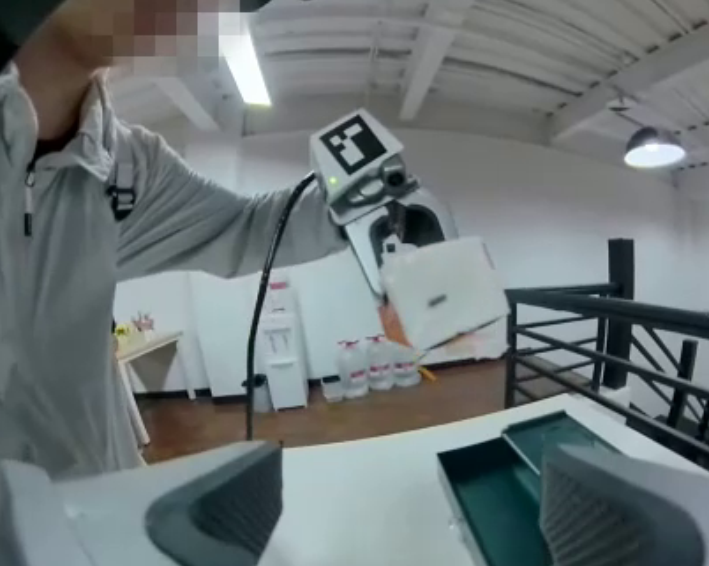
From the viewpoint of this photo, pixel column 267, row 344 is 2.3 m away.
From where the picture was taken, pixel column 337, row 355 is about 2.5 m away.
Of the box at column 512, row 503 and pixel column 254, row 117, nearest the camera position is the box at column 512, row 503.
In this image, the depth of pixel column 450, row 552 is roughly 0.2 m.
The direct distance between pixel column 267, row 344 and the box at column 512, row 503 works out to 2.3 m.
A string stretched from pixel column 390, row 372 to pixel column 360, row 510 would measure 2.2 m.
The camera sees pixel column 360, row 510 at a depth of 0.3 m.
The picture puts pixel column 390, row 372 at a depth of 2.4 m.
